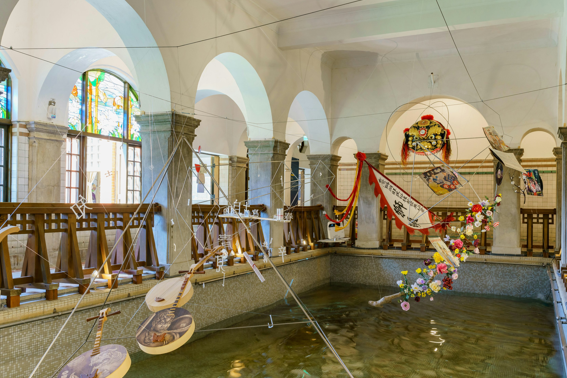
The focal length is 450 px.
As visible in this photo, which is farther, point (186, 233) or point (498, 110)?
point (498, 110)

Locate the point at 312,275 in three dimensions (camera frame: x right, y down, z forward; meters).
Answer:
(0.54, 1.58, 8.16)

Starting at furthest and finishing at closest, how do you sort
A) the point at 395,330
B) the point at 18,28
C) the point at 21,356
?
the point at 18,28 > the point at 395,330 > the point at 21,356

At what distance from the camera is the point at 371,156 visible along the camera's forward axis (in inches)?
351

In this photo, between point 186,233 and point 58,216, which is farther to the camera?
point 186,233

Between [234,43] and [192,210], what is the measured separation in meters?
2.40

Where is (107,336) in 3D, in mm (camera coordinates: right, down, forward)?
(-1647, 1383, 4220)

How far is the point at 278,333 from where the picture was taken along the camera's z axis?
5281 mm

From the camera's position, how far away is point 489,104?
26.3 feet

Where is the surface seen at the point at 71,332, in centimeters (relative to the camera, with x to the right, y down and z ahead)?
(-180, 123, 385)

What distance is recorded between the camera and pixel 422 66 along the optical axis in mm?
8583

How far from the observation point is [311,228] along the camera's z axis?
8.84 metres

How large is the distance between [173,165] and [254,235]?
7.46 ft

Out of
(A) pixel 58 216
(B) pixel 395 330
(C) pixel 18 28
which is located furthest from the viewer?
(C) pixel 18 28

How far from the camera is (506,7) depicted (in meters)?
6.06

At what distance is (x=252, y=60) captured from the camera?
670cm

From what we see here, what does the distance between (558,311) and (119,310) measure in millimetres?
4598

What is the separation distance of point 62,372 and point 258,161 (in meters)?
5.38

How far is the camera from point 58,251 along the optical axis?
4.40 metres

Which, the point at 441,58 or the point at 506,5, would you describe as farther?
the point at 441,58

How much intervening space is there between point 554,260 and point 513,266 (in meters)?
0.63

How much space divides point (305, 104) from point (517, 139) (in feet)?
13.1

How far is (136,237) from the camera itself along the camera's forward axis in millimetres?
3063
